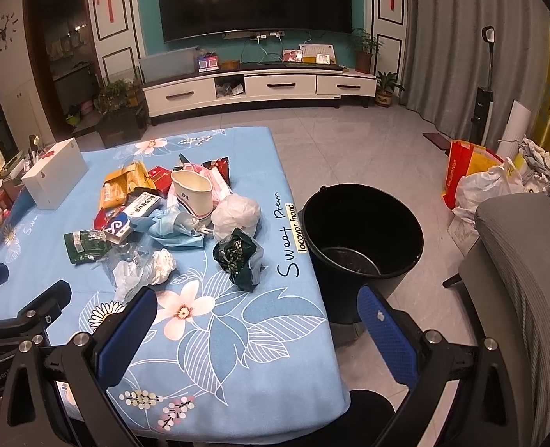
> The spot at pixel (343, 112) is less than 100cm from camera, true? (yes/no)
no
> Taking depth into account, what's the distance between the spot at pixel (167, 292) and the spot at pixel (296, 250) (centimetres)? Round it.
20
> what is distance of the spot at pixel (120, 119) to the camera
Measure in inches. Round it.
57
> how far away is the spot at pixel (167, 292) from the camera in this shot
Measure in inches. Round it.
12
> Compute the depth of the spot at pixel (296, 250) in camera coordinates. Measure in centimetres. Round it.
36
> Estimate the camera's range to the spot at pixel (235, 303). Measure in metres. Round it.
0.30
